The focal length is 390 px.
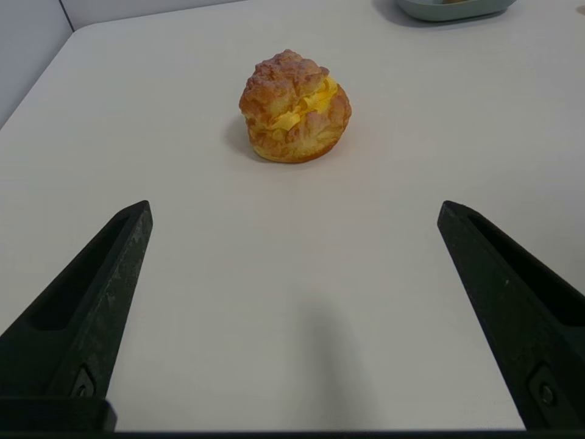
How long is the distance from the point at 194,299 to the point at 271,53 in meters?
0.30

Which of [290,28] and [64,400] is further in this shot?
[290,28]

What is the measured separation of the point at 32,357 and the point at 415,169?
0.795 feet

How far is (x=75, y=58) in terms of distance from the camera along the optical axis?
0.45 m

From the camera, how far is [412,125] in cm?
29.9

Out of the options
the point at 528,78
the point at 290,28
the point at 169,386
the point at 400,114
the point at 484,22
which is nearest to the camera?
the point at 169,386

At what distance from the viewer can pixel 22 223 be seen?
25.6 centimetres

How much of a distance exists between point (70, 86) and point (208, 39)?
16.2 centimetres

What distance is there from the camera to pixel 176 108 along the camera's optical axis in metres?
0.35

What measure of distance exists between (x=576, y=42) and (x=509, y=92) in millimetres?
114

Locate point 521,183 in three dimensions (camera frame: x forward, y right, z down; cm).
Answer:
(24.7, 13.8, -2.2)

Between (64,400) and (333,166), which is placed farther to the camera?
(333,166)

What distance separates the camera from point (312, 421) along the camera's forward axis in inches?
6.28

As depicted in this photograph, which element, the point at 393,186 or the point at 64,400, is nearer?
the point at 64,400

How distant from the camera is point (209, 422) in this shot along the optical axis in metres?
0.16

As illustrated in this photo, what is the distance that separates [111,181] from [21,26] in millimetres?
277

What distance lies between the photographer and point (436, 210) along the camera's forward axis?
9.33 inches

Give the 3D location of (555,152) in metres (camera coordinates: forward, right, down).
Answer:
(0.266, 0.169, -0.043)

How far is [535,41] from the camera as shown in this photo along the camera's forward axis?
0.38 m

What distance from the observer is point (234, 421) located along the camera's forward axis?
161 mm

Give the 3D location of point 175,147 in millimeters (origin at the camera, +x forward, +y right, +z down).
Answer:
(305, -93, -57)

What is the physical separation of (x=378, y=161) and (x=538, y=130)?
11.4cm

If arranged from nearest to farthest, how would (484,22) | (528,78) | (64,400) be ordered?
(64,400), (528,78), (484,22)
